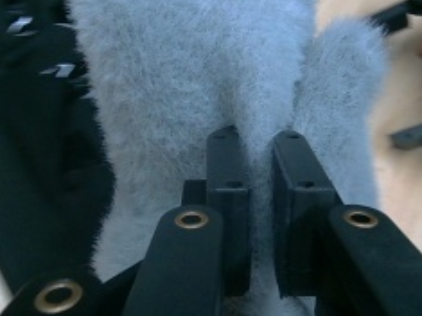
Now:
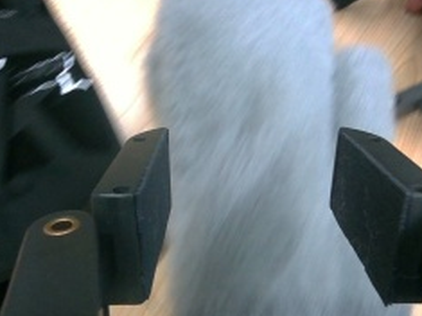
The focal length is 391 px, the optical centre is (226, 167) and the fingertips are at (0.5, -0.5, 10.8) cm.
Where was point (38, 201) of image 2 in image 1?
[89, 196]
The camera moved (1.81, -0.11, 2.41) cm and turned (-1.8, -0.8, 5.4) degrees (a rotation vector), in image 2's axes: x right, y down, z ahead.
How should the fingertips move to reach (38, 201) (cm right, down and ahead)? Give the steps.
Same point in image 1: (89, 196)
Lens distortion: small
With the camera's turn undone = (89, 196) rotated by (1.8, 0.8, -5.4) degrees = (98, 196)
Shift in x = 98 - 38 = 60 px
Pixels from centre = 98 - 226 = -128 px
Depth = (focal length · move right - pixels from centre · move ahead) / shift = (391 · 1.81 - (-128) · 2.41) / 60 = (707.71 - (-308.48)) / 60 = 1016.19 / 60 = 16.9 cm
Right of the camera = (x - centre x) · depth / focal length = (38 - 226) · 16.9 / 391 = -8.1 cm
Down from the camera = (y - centre y) · depth / focal length = (201 - 167) · 16.9 / 391 = 1.5 cm
Offset = (right, down, depth) - fingertips = (-8.1, 1.5, 16.9) - (0.5, -0.5, 10.8) = (-8.6, 2.0, 6.1) cm
Between the fingers? no
